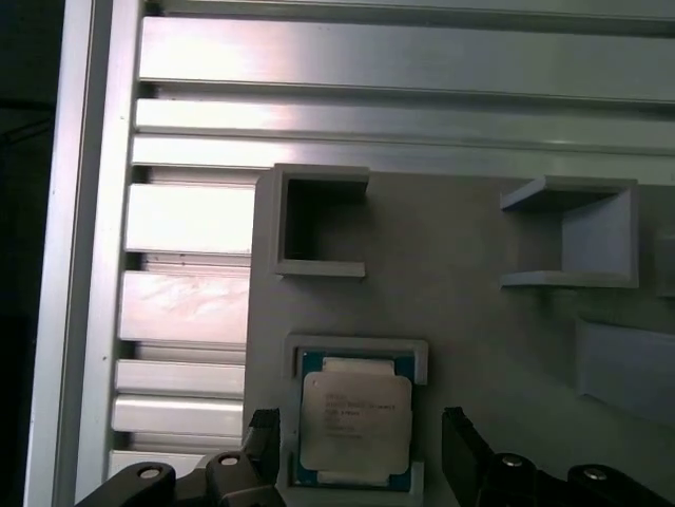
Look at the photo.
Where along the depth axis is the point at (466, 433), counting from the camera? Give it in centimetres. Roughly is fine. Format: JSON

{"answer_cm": 13}

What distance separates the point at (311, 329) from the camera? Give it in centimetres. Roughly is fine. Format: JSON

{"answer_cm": 18}

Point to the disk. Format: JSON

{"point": null}

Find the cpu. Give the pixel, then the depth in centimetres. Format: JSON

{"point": [355, 421], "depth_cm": 16}

